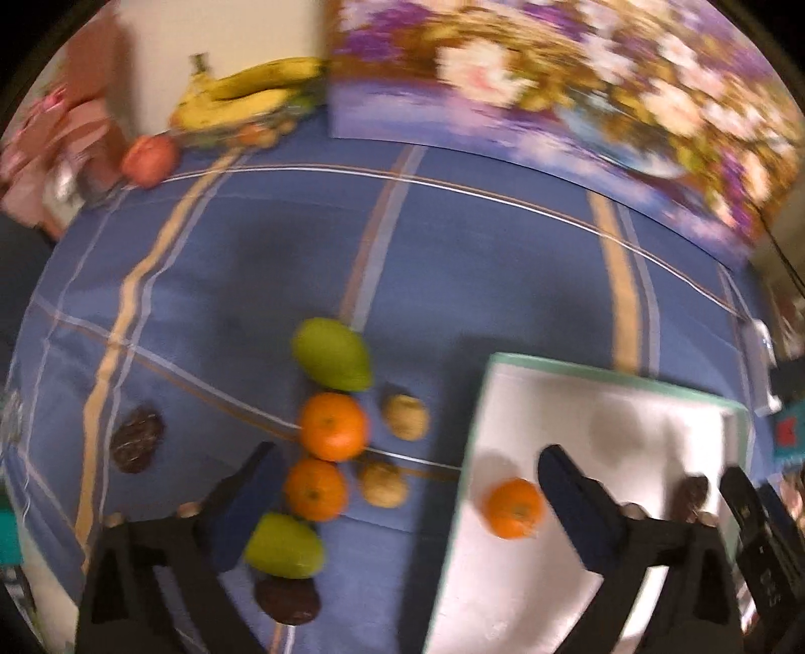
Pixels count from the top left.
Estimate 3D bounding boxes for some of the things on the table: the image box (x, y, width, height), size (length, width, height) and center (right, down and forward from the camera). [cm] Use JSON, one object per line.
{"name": "green lemon", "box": [292, 317, 80, 75], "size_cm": [4.7, 3.4, 3.1], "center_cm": [-3.9, 1.9, 17.5]}

